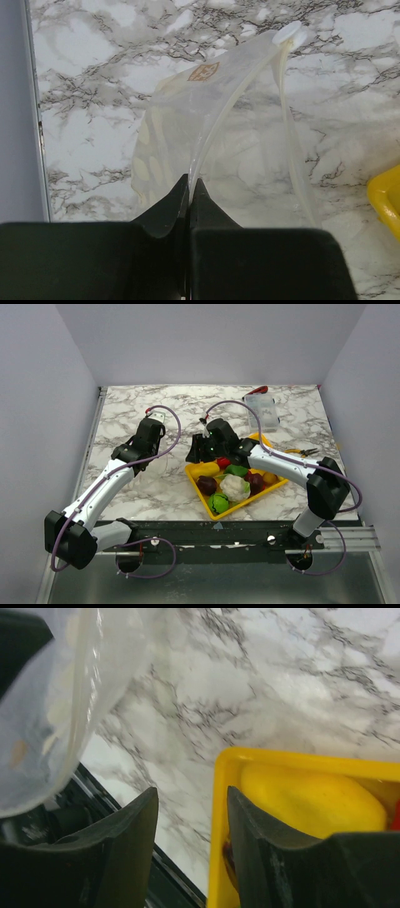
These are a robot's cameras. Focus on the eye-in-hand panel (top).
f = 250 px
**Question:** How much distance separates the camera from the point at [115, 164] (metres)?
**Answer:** 0.349

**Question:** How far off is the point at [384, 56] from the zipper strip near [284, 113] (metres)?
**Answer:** 0.116

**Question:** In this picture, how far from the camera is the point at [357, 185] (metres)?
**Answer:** 0.269

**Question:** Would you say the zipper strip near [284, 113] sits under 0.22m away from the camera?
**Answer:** Nope

